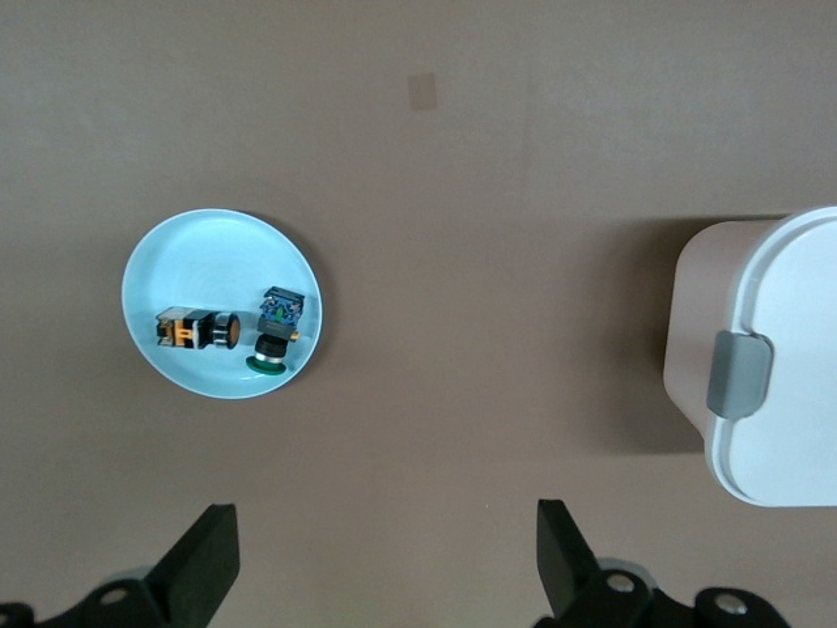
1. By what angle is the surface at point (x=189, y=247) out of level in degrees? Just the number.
4
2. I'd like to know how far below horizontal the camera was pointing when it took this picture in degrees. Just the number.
74
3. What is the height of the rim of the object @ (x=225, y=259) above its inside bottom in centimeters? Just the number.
1.7
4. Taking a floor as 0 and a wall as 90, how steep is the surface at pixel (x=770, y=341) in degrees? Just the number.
4
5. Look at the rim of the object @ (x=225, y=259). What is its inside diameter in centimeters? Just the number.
17.5
